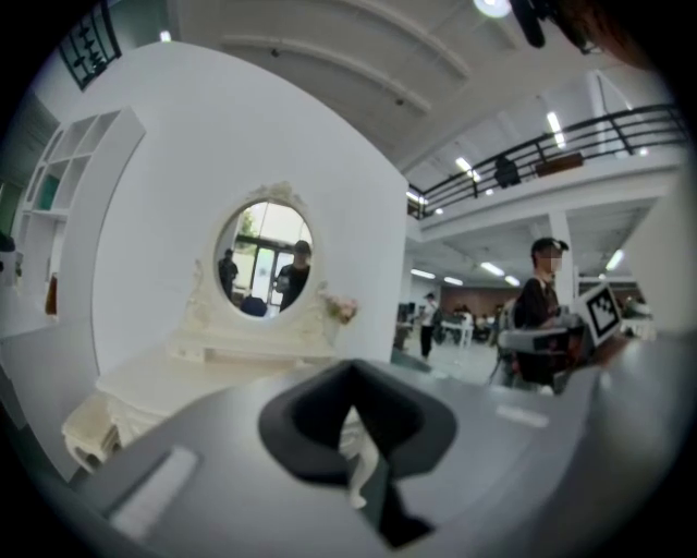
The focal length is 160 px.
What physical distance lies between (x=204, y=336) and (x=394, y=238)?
3.846 feet

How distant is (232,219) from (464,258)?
4999 millimetres

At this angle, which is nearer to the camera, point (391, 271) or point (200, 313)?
point (200, 313)

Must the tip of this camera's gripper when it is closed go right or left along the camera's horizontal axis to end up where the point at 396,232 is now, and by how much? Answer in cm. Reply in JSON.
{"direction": "right", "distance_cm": 31.1}

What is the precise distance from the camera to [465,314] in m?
4.774

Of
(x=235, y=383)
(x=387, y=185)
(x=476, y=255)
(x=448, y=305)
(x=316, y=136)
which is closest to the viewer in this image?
(x=235, y=383)

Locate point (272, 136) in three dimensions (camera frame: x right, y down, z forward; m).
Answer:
(-0.433, -0.805, 0.703)

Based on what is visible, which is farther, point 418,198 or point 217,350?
point 418,198

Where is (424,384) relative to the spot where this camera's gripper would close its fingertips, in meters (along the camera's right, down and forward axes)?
(0.026, -0.006, -0.047)

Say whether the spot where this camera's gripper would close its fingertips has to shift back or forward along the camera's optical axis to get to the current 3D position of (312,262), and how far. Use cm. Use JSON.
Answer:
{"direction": "forward", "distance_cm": 67.1}

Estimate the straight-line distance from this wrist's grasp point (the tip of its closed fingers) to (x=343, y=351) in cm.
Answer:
72.4

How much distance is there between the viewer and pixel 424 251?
12.951ft

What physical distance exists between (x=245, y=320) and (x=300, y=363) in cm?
30.6

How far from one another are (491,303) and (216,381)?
666.7cm

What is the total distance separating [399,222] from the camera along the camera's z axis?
42.10 inches

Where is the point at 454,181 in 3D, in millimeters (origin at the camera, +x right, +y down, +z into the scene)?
(2268, -2108, 2874)

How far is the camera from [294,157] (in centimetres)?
76.0

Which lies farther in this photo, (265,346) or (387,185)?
(387,185)

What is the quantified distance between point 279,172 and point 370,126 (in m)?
4.539

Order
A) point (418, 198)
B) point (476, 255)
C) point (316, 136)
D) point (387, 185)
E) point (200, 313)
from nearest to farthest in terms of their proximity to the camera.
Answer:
point (200, 313), point (316, 136), point (387, 185), point (418, 198), point (476, 255)

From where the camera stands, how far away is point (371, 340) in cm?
95.4

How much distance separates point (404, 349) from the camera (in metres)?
3.997

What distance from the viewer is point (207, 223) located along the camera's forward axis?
57.4 centimetres

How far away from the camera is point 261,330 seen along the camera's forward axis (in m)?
0.674

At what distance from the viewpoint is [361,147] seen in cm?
95.3

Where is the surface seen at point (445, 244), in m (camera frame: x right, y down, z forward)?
(2.252, -0.803, 3.468)

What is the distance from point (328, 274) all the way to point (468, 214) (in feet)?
9.416
